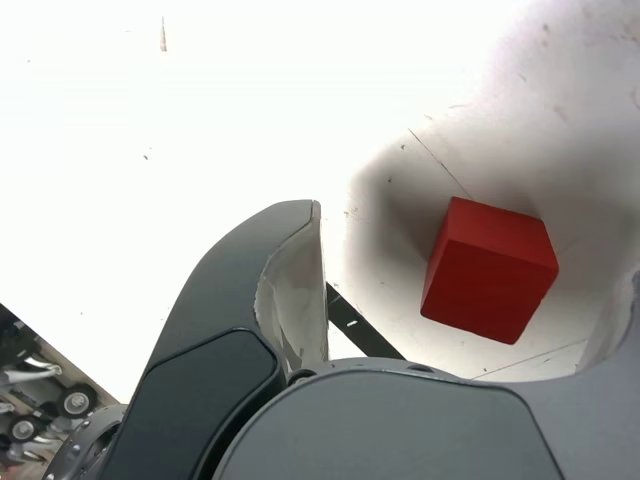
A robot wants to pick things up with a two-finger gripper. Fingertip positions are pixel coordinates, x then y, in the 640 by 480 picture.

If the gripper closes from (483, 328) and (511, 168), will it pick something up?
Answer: Yes

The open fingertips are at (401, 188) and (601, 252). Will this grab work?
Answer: Yes

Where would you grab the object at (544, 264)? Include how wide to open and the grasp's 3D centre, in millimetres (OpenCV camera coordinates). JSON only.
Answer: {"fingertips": [[395, 225], [572, 284]], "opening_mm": 80, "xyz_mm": [74, 6, 174]}

